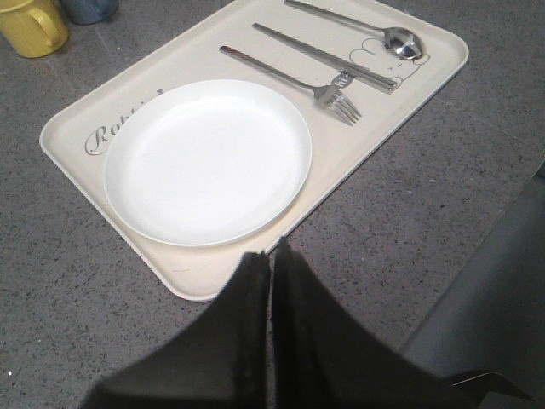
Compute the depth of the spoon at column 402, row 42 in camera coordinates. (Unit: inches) 17.5 in.
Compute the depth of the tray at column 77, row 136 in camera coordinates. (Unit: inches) 16.5 in.
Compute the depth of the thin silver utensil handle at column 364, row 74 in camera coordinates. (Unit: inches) 16.9 in.
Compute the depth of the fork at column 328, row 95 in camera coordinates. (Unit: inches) 15.7 in.
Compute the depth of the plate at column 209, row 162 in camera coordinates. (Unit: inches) 15.0 in.
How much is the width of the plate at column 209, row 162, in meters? 0.180 m.
